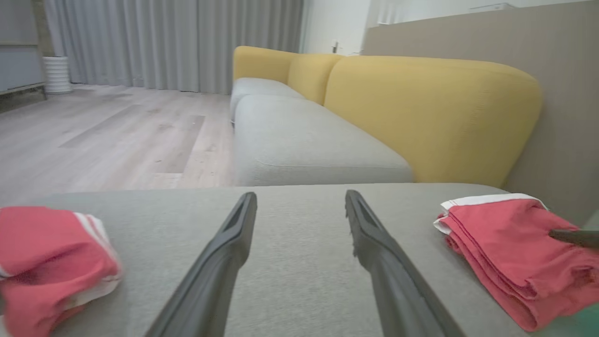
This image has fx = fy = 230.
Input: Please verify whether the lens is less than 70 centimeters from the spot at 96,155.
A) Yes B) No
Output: B
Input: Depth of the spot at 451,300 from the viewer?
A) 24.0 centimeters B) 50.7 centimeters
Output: A
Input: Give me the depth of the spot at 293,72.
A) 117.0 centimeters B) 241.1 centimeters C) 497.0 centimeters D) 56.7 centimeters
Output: B
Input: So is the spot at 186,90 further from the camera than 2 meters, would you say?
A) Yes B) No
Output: A
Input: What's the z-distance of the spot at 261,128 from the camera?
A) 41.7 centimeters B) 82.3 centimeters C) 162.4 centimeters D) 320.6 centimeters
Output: B
